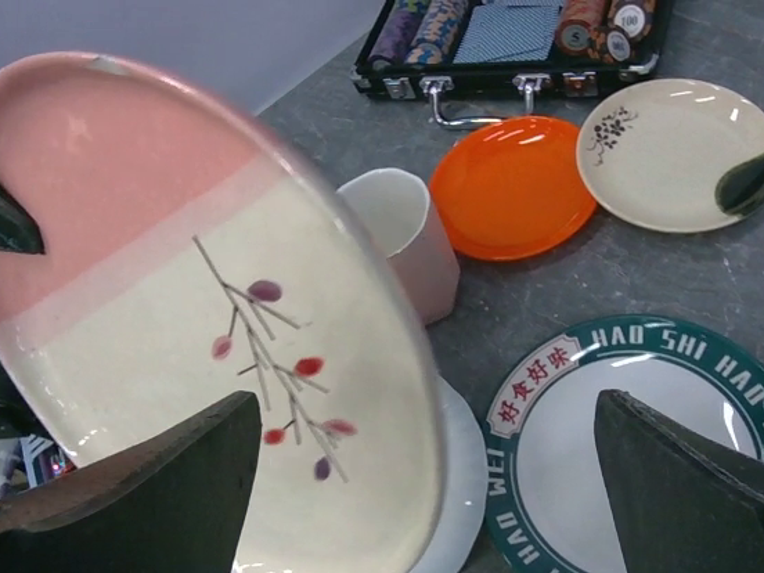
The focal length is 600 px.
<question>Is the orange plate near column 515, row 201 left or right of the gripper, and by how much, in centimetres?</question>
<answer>7.1 centimetres right</answer>
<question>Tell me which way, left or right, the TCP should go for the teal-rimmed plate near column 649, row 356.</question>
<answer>Right</answer>
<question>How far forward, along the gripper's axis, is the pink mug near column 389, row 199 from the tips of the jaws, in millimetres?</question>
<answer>Approximately 270 millimetres</answer>
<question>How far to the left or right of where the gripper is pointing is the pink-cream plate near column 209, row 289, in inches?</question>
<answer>2.6 inches left</answer>
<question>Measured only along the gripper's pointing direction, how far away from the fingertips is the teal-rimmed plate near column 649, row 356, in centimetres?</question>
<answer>Approximately 16.3 centimetres</answer>
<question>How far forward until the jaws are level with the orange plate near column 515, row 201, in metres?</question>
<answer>Approximately 0.326 metres</answer>
